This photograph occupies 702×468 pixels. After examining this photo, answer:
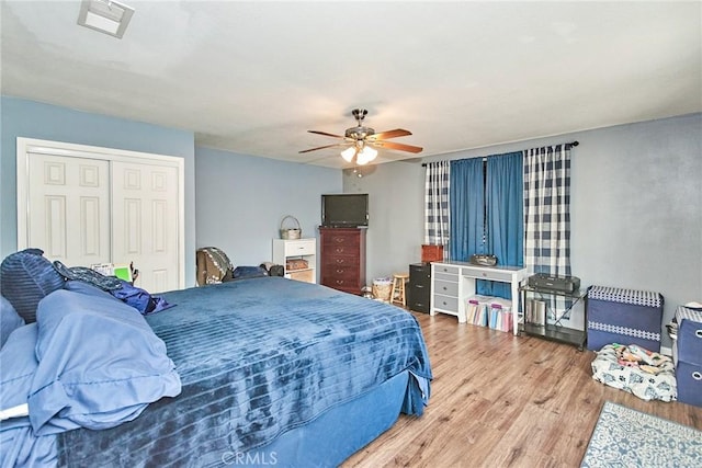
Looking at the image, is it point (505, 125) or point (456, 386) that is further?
point (505, 125)

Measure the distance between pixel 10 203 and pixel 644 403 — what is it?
18.2ft

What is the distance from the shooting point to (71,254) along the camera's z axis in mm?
3146

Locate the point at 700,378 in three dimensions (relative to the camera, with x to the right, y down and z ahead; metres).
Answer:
(2.67, 1.11, 2.49)

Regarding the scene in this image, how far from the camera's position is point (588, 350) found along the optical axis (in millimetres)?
3516

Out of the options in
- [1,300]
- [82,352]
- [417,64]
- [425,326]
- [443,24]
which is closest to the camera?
[82,352]

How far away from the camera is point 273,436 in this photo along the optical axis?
1535mm

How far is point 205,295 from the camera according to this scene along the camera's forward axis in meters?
2.65

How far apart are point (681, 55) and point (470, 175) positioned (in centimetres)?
280

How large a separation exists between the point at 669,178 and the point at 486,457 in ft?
11.3

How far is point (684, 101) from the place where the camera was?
2.91 meters

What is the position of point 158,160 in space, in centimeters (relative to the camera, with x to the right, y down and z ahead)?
(-216, -83, 366)

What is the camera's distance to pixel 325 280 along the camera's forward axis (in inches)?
246

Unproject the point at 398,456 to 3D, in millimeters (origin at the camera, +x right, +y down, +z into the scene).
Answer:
(283, 1322, 1935)

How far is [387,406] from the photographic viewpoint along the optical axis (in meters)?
2.10

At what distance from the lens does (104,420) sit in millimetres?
1086

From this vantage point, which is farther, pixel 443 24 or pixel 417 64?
pixel 417 64

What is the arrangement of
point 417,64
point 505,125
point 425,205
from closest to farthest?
point 417,64, point 505,125, point 425,205

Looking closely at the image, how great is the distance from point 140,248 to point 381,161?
3.93 metres

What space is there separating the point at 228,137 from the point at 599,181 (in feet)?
15.1

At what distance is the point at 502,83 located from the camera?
100 inches

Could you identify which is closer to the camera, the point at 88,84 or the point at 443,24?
the point at 443,24

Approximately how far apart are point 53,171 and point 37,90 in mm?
713
